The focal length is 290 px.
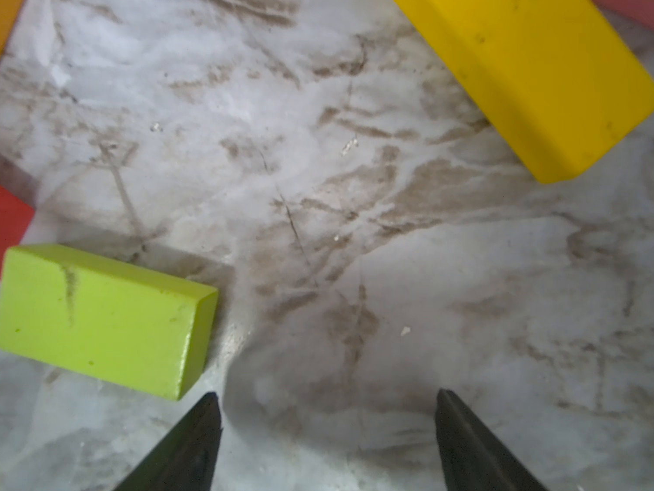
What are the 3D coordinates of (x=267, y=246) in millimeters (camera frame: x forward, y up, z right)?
(97, 0, -20)

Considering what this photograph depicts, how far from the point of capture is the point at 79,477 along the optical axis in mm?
108

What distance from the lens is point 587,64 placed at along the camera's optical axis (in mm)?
74

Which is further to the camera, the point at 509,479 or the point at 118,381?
the point at 118,381

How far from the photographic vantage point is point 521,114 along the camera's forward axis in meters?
0.077

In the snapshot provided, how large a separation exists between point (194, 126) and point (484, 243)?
0.100 meters

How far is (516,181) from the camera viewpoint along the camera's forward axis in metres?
0.091

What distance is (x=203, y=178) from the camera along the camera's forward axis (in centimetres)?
9.7

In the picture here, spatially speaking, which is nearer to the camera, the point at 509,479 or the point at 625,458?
the point at 509,479

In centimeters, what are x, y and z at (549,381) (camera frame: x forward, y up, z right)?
(9.5, -4.1, 7.2)

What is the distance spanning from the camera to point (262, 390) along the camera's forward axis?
0.332 feet

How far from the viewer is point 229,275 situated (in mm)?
99

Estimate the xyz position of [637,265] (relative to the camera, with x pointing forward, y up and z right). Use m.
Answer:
(0.091, -0.006, 0.097)

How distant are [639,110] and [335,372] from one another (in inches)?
4.26

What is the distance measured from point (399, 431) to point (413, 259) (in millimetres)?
54

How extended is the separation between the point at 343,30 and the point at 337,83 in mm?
15

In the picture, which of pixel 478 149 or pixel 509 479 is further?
pixel 478 149

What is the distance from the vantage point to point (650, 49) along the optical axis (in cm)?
8.6

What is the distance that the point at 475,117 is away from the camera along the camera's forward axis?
0.296 ft

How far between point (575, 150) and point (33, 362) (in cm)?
18.3

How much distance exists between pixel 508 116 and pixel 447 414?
82 millimetres
